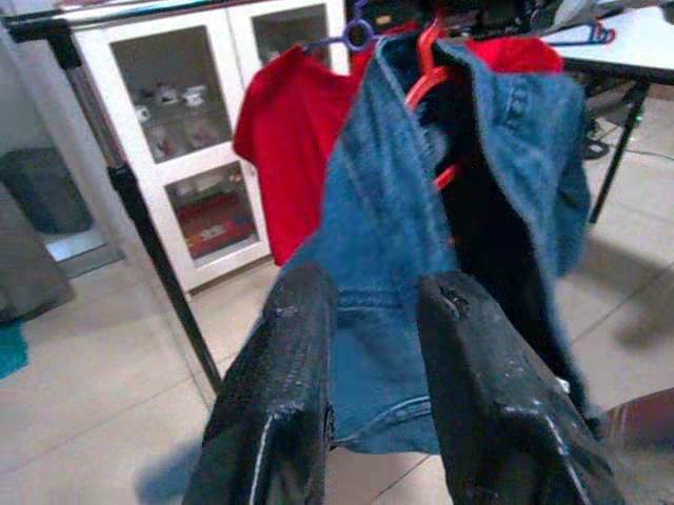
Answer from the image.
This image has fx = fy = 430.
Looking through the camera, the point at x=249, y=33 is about 1107 mm away.
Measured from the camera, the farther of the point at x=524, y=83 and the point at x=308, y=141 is the point at x=308, y=141.
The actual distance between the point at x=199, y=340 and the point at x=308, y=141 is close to 392 mm.
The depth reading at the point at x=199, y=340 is 726 mm.
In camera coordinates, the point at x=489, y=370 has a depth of 63 mm.
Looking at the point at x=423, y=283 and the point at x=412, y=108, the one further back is the point at x=412, y=108.
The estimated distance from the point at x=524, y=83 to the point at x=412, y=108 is 74 mm.
